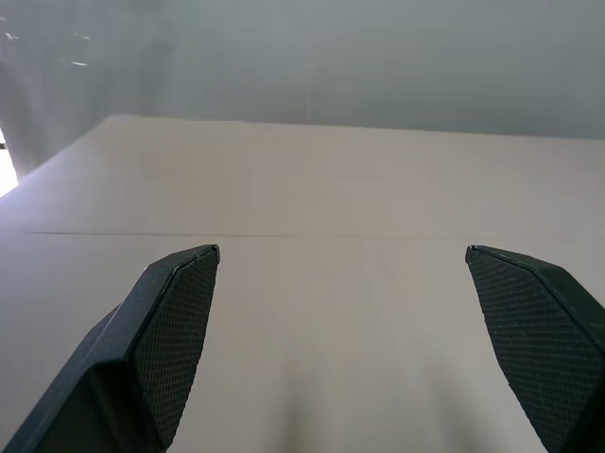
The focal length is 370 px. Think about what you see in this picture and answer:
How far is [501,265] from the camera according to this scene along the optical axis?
0.282 ft

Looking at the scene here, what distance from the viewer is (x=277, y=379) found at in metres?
0.190

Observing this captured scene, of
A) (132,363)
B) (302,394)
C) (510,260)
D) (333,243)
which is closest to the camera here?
(132,363)

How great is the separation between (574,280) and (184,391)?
81 millimetres

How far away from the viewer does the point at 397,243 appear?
1.091 ft

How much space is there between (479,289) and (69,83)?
1.017 meters

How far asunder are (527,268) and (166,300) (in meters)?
0.073

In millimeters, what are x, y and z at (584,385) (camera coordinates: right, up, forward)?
(46, -26, 61)

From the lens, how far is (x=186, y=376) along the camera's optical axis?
0.257 feet

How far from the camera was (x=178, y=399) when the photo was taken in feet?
0.242

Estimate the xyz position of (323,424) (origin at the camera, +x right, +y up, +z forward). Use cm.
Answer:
(1.0, -9.3, 17.5)

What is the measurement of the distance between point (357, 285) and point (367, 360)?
7.8 cm

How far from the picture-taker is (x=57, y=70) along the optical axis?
0.836 m

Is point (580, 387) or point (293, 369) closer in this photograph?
point (580, 387)

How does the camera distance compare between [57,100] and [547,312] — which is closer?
[547,312]

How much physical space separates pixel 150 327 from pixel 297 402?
0.458ft

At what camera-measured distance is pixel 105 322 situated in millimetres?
66

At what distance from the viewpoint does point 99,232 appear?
1.061ft

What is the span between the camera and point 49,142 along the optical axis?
0.894 m

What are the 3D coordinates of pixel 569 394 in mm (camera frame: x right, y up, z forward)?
(46, -29, 64)

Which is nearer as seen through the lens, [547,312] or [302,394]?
[547,312]

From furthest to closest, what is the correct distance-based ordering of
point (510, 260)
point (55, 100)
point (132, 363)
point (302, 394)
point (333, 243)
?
point (55, 100) → point (333, 243) → point (302, 394) → point (510, 260) → point (132, 363)
